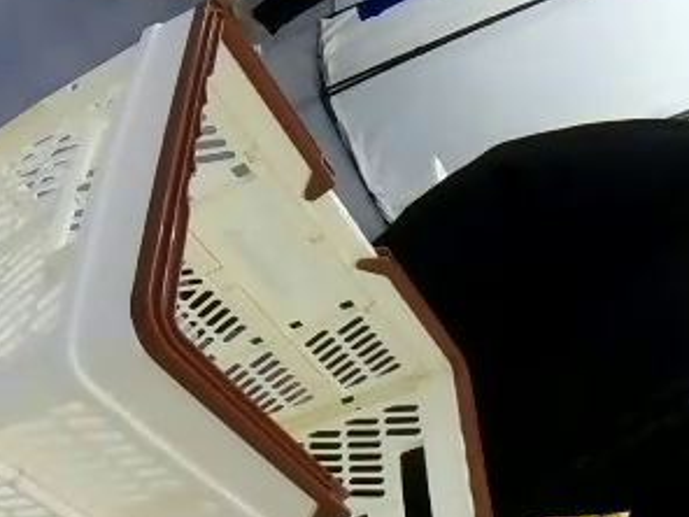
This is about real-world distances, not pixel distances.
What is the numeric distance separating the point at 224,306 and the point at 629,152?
47.9 cm

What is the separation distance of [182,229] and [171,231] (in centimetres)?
1.5

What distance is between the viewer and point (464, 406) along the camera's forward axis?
65.9cm

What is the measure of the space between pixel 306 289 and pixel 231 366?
0.382 feet

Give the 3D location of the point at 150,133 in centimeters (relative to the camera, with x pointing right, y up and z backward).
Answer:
(-9.3, 6.1, -39.5)

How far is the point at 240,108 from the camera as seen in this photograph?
507mm

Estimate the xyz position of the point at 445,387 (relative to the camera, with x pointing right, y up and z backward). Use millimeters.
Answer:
(82, -105, -675)

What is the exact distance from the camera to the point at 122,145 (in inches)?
15.61

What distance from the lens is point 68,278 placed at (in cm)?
34.2

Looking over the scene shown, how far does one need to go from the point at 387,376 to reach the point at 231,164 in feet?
0.839

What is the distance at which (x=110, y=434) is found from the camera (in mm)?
330

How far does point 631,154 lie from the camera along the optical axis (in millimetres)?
863

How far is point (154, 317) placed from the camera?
0.303 m

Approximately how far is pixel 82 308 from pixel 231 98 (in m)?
0.215

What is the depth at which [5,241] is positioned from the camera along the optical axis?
1.340 feet

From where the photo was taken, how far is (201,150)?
530 millimetres

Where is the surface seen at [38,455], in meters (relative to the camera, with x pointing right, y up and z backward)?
(-0.134, -0.080, -0.341)
